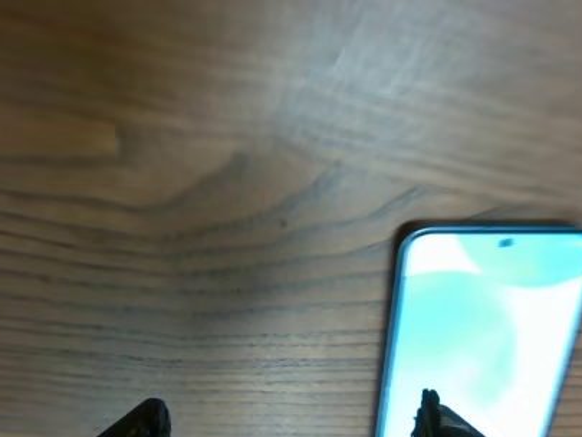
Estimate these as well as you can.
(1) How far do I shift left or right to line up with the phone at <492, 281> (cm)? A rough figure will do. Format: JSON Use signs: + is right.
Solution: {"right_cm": 7}
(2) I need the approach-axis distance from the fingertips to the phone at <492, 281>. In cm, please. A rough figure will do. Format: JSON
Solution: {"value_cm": 8}
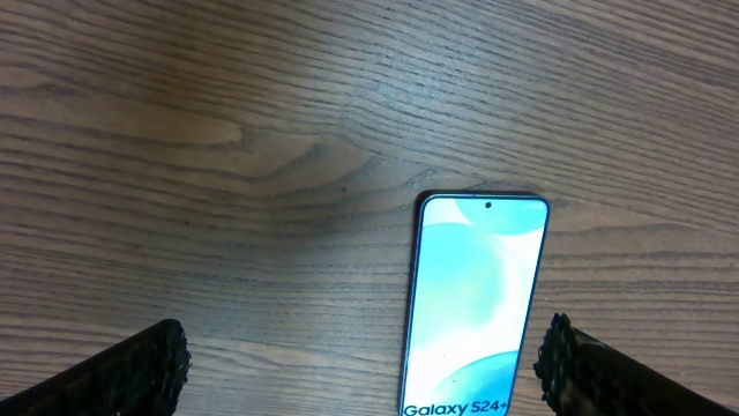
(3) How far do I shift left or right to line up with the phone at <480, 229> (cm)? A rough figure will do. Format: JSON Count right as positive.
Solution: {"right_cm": 6}
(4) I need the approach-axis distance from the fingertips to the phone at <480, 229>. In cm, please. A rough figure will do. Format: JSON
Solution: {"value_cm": 11}
